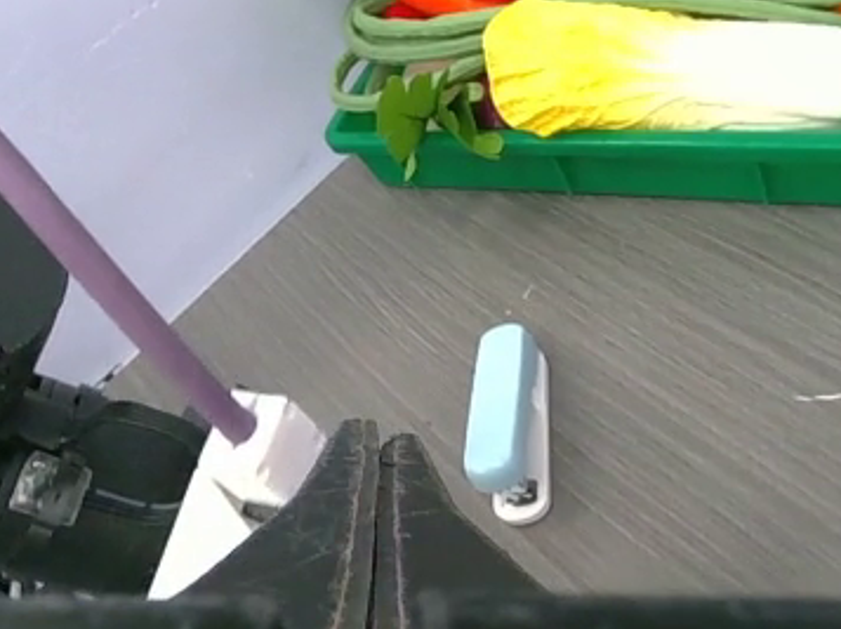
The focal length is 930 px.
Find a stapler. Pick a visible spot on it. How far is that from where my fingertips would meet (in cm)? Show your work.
Where the fingertips would meet: at (377, 447), depth: about 14.9 cm
Stapler: at (502, 432), depth: about 45.2 cm
Forward = object depth - fingertip depth = 45.2 - 14.9 = 30.3 cm
Right of the fingertips: about 5.6 cm
Down from the fingertips: about 2.9 cm
Total distance = sqrt(forward^2 + right^2 + down^2) = sqrt(30.3^2 + 5.6^2 + 2.9^2) = 30.9 cm
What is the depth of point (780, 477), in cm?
42.5
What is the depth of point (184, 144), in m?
0.728
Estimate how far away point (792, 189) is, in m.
0.492
